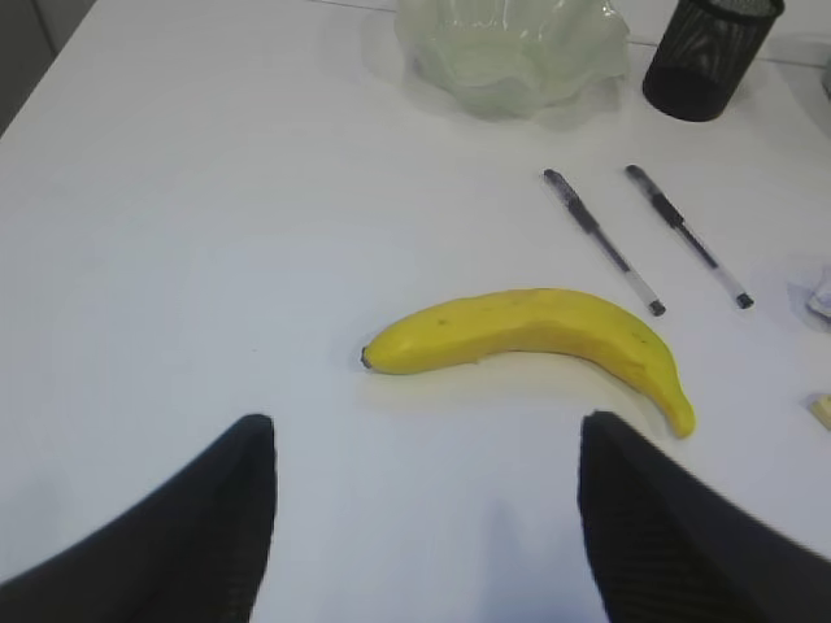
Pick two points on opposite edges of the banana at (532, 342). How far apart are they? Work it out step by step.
Actual size ≈ 16.5 cm
Endpoints: (409, 316), (676, 374)
Apparent size = √((676 − 409)² + (374 − 316)²) = 273 px
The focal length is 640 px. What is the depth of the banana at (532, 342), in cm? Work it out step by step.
Depth = focal length × actual size ÷ apparent size = 640 × 16.5 ÷ 273 = 38.7 cm
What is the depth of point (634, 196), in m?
0.522
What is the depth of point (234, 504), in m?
0.097
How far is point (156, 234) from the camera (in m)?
0.439
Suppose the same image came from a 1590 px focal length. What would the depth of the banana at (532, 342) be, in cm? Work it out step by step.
Depth = focal length × actual size ÷ apparent size = 1590 × 16.5 ÷ 273 = 96.1 cm
